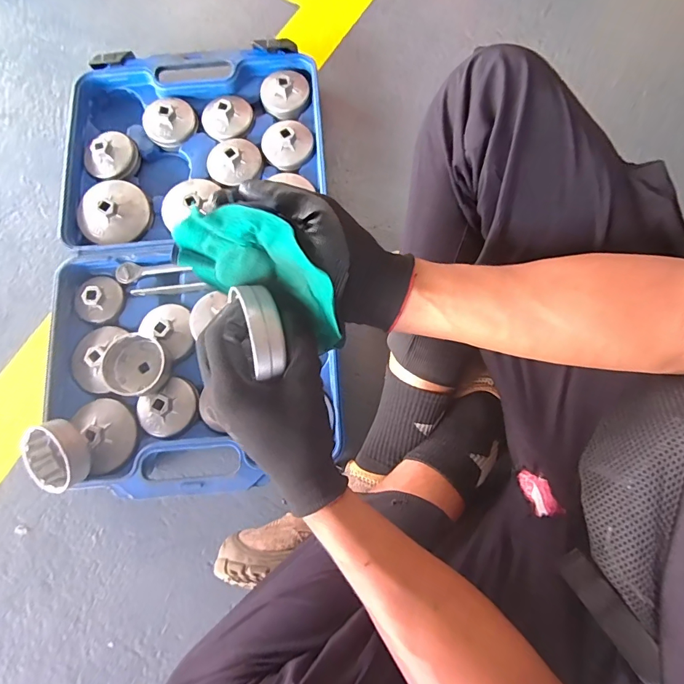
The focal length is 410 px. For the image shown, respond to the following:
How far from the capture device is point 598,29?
28.99 inches

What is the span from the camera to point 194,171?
0.614 metres

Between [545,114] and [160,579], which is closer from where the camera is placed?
[545,114]

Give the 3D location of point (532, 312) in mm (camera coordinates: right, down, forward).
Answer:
(150, -24, 322)

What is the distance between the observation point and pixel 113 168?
23.91 inches

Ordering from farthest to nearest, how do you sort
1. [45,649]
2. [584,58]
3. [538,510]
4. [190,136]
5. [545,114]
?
1. [584,58]
2. [190,136]
3. [45,649]
4. [538,510]
5. [545,114]

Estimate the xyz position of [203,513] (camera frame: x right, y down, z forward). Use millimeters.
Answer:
(-179, 223, 530)

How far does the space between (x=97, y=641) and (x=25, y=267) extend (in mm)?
521

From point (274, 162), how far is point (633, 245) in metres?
0.478

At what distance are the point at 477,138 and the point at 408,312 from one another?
0.159m

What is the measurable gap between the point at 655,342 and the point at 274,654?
373mm

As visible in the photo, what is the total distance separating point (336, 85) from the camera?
2.233 ft

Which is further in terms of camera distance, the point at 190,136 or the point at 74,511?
the point at 190,136

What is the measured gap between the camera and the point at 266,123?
633 millimetres

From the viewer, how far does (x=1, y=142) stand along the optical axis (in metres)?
0.669

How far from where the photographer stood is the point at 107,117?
25.59 inches

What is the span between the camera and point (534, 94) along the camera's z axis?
0.337 metres

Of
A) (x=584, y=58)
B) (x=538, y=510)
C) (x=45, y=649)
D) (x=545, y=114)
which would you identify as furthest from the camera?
(x=584, y=58)

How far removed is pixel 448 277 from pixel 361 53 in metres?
0.567

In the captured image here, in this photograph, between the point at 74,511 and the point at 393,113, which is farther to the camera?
the point at 393,113

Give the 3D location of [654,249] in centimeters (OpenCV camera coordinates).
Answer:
(27.7, -8.2, 36.2)

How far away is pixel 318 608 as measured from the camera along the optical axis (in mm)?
326

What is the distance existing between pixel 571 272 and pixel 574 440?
0.501 ft
